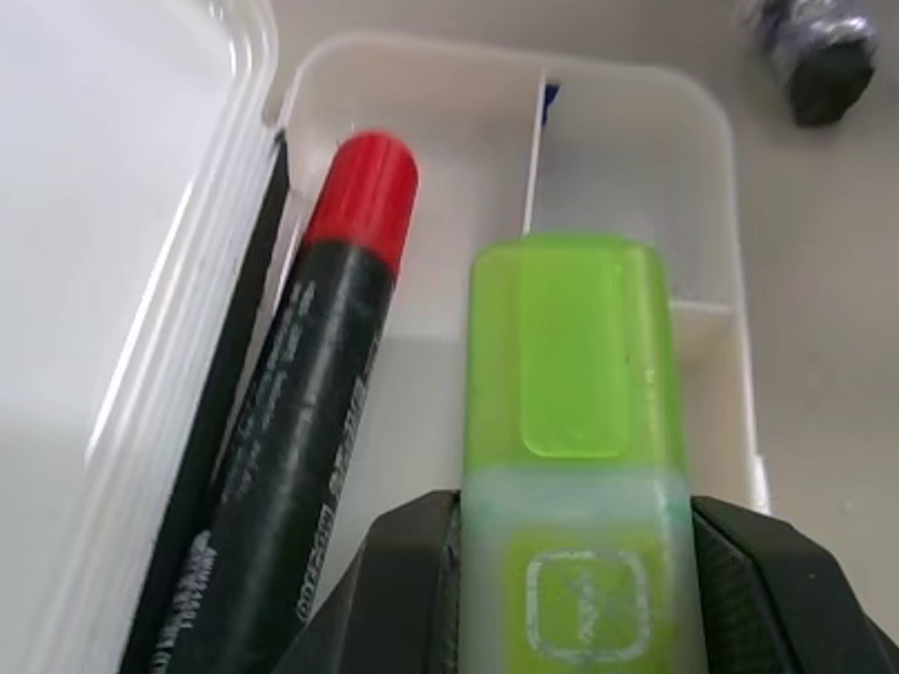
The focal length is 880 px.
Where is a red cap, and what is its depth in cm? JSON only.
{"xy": [361, 190], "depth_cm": 15.9}
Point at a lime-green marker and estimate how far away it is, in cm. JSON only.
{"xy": [579, 483], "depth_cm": 8.8}
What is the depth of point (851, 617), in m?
0.070
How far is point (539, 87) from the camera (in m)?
0.178
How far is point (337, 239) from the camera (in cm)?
15.3
